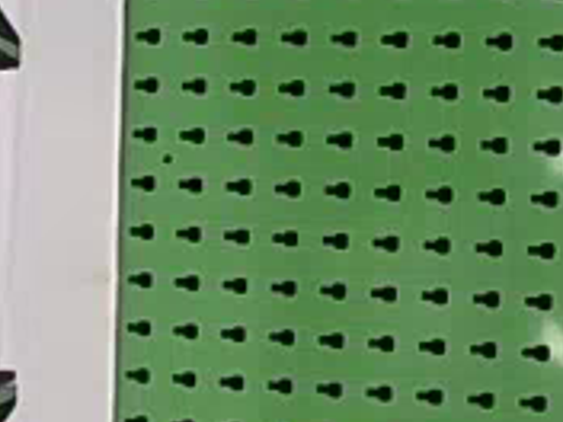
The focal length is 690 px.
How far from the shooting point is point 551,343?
0.648 meters

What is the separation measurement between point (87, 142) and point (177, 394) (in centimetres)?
27.1

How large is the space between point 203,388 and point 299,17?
385mm

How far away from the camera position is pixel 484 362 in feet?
2.163

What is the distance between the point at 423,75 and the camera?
2.189 feet

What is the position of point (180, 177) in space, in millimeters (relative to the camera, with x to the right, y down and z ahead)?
(-101, -34, 708)

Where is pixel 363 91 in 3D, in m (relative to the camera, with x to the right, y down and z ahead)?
(0.081, -0.118, 0.677)

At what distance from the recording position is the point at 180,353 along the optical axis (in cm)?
71.0

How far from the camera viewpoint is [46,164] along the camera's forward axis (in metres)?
0.705

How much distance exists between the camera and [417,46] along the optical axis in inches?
26.28

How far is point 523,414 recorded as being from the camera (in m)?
0.652

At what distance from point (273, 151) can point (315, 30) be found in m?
0.127

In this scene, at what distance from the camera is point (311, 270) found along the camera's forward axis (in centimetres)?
68.7

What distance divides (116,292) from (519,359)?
0.408 metres

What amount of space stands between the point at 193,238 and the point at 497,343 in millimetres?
319

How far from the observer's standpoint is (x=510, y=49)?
65.3cm

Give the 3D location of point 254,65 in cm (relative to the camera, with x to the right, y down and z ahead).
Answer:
(-2.6, -14.5, 69.4)

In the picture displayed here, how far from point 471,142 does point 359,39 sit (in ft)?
0.486
